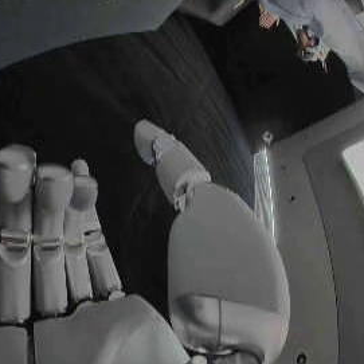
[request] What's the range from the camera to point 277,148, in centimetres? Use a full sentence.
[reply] Looking through the camera, point 277,148 is about 291.1 centimetres away.
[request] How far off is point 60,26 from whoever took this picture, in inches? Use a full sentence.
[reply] The camera sees point 60,26 at a depth of 8.6 inches.
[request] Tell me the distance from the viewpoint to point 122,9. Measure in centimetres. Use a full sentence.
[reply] Point 122,9 sits 35.3 centimetres from the camera.
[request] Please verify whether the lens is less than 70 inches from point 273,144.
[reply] no
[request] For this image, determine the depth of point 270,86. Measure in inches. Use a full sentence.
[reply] The distance from the camera to point 270,86 is 100.6 inches.
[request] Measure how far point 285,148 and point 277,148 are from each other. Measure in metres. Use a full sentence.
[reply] The distance separating point 285,148 and point 277,148 is roughly 0.142 metres.
